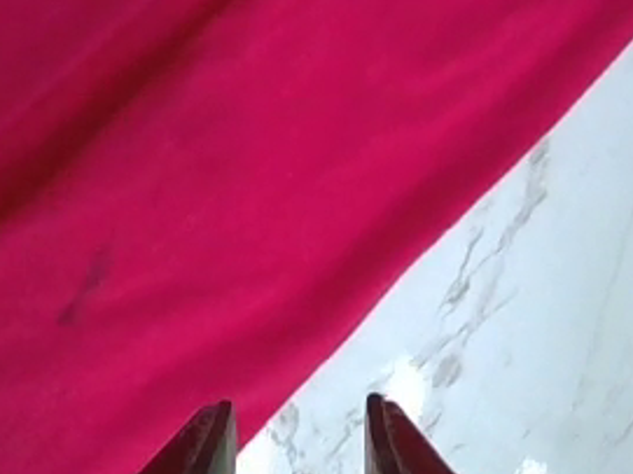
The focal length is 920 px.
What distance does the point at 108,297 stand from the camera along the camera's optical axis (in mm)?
202

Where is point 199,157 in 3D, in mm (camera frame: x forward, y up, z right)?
(202, 17, -26)

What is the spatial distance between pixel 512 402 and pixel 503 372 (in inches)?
0.72

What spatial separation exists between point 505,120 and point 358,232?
53 mm

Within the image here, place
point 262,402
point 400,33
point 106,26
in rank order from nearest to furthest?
point 106,26
point 400,33
point 262,402

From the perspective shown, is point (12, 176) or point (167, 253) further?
point (167, 253)

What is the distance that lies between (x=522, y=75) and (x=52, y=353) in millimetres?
143

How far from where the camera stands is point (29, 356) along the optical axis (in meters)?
0.195

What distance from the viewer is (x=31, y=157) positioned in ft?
0.587

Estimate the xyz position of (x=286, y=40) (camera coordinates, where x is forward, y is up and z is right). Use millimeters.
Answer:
(203, 42, -7)

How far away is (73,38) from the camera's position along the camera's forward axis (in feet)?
0.572

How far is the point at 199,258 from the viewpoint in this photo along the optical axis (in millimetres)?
212

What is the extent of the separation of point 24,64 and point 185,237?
2.14 inches

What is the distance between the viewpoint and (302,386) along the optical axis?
0.260 metres

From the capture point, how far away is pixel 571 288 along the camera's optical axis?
12.71 inches

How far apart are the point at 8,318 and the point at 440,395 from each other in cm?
15.9

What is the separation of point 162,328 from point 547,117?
0.126 m

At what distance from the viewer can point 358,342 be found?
10.49 inches

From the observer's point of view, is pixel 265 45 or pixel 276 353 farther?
pixel 276 353

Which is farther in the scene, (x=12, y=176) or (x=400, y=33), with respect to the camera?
(x=400, y=33)

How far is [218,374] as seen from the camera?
23.3 centimetres

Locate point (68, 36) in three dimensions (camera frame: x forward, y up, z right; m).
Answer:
(0.174, 0.037, -0.046)

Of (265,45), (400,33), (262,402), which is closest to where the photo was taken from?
(265,45)
